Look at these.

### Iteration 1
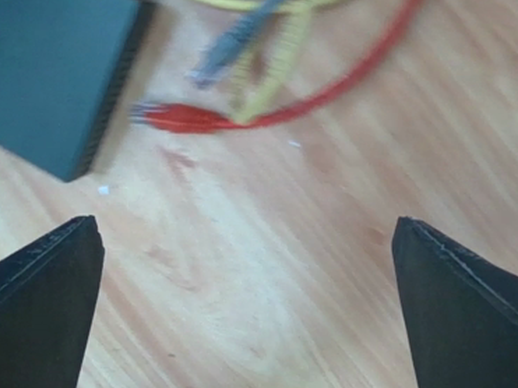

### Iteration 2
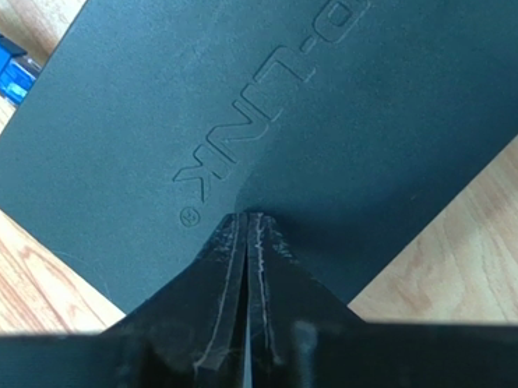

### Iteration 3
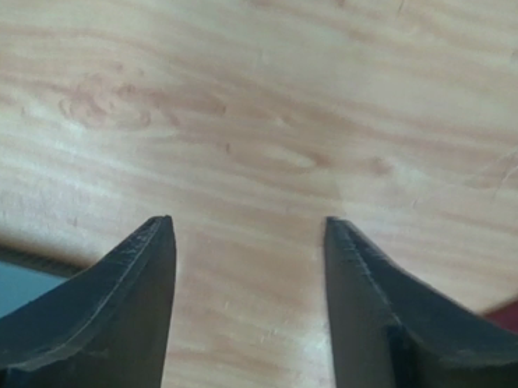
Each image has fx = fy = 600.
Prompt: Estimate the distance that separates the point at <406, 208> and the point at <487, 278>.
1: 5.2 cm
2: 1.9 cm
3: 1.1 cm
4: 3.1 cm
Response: 1: 5.2 cm

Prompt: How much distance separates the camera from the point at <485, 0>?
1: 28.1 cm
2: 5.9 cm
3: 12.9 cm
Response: 1: 28.1 cm

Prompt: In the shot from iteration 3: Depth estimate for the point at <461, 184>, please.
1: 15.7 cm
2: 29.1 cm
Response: 2: 29.1 cm

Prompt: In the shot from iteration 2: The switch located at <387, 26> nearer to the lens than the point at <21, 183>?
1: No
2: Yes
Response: 2: Yes

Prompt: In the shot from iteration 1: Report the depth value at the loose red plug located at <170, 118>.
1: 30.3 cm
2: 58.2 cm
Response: 1: 30.3 cm

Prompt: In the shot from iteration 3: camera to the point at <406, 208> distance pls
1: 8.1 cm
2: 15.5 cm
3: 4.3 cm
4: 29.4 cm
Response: 4: 29.4 cm

